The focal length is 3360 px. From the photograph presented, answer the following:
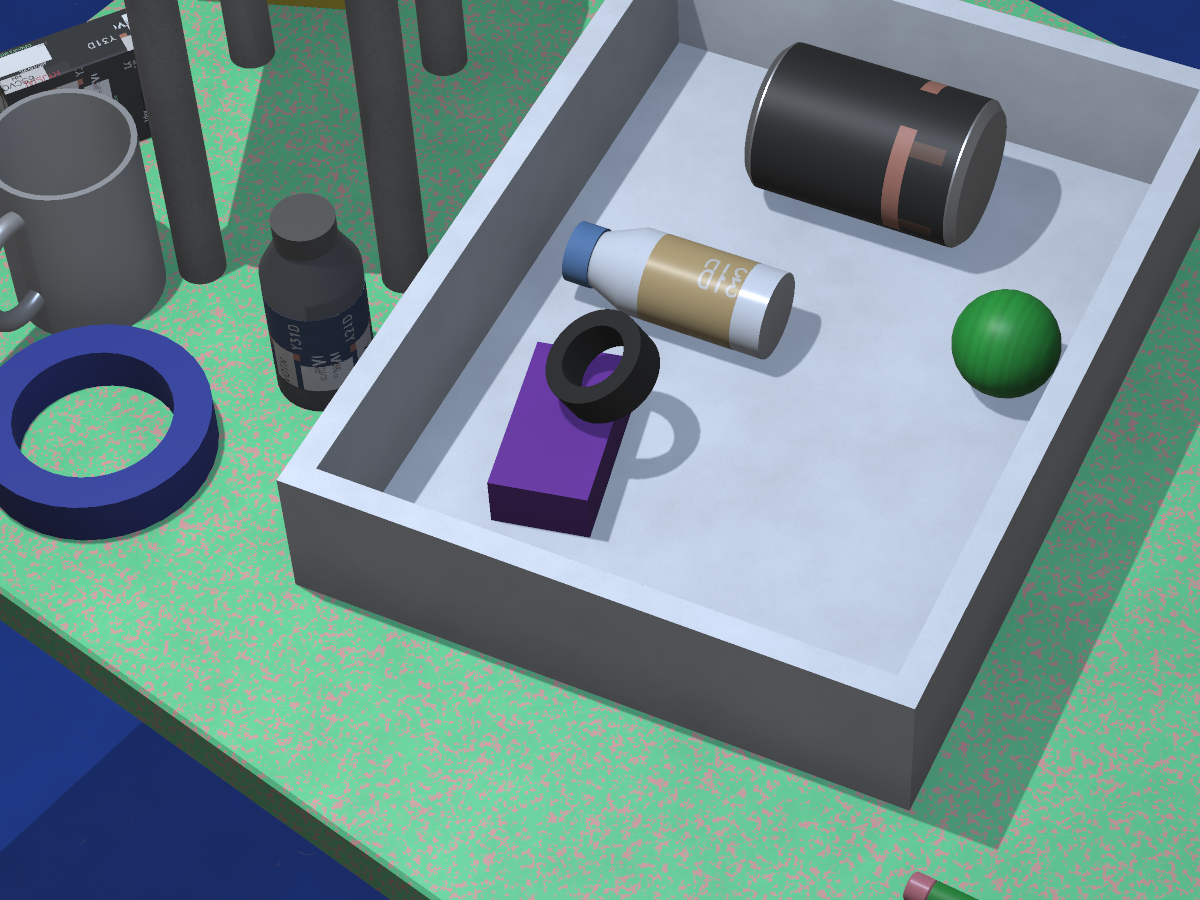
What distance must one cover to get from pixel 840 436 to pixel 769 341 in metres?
0.06

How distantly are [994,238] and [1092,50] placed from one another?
0.10 metres

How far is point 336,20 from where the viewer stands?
176.3cm

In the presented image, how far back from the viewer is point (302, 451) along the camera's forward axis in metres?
1.48

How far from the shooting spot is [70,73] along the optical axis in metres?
1.66

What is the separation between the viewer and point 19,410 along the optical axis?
1.58m

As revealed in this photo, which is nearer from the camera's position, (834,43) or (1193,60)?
(834,43)

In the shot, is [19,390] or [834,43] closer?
[19,390]

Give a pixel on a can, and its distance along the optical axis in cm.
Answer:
(875, 144), 159.5 cm

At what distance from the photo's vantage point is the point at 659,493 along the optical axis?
1.55 metres

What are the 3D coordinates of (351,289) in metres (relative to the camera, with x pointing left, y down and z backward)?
(0.114, -0.073, -1.540)

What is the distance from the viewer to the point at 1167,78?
160.4 cm

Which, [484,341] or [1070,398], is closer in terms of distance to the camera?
[1070,398]

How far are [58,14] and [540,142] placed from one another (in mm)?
1371

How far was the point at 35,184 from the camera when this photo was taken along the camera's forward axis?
64.30 inches

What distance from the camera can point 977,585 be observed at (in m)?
1.42

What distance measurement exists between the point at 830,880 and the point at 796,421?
0.25 meters

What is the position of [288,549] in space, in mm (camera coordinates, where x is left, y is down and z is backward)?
(143, 46, -1540)
